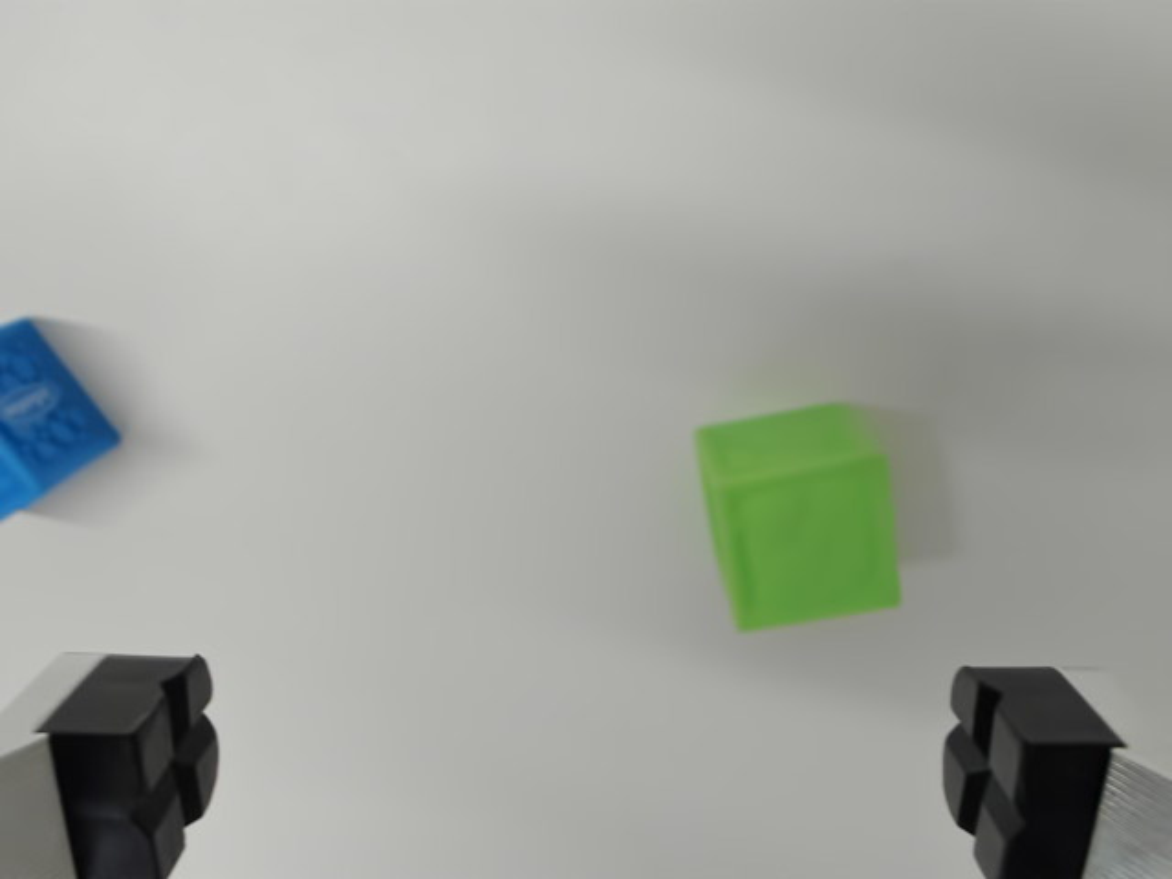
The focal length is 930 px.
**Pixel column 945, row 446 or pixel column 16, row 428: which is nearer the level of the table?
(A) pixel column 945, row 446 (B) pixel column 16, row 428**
A

